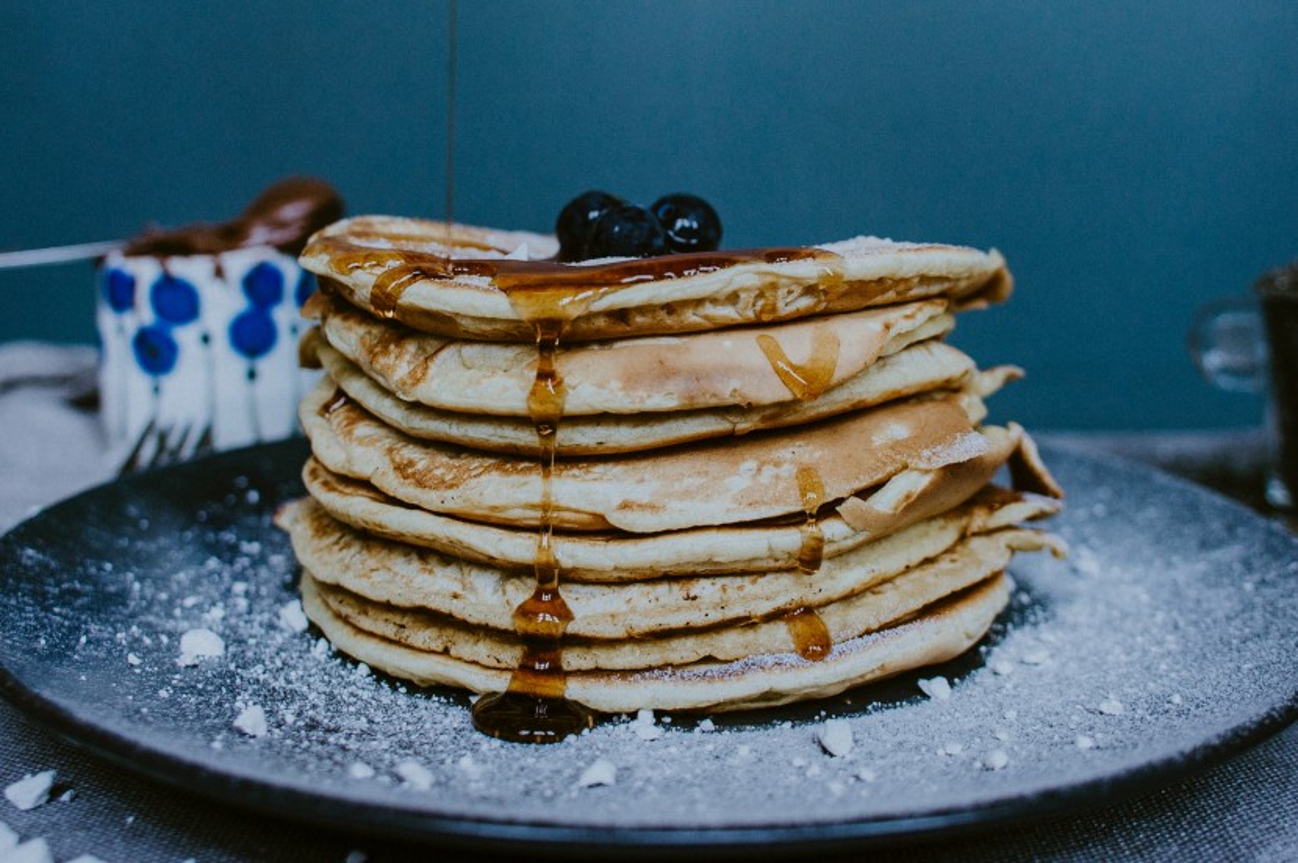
- Width of the white ceramic cup greater than 4 centimeters?
= yes
- Roughly how long would you say the pancake at pixel (609, 599) is in centimeters? Digits only.
= 13.5
- distance the pancake at pixel (609, 599) and the white ceramic cup at pixel (199, 352)
[centimeters] Digits only.
= 21.4
